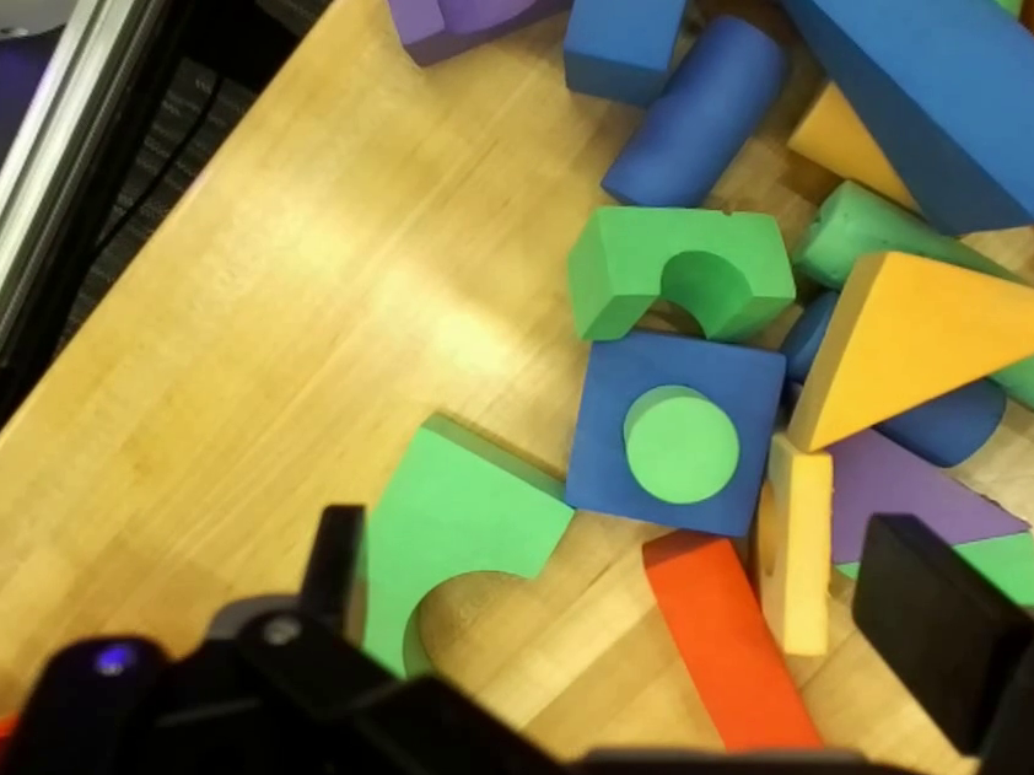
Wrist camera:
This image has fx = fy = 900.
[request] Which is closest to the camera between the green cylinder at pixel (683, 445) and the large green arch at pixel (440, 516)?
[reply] the green cylinder
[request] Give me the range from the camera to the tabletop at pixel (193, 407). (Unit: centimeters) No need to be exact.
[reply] The depth is 43 centimeters.
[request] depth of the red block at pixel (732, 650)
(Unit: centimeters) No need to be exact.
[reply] Roughly 38 centimeters from the viewpoint.
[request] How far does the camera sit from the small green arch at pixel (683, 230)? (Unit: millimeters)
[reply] The depth is 338 millimeters.
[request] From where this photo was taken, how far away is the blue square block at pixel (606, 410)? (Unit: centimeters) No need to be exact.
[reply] Estimated at 37 centimeters.
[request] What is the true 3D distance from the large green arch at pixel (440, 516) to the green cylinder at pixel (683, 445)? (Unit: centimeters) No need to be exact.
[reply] approx 11 centimeters
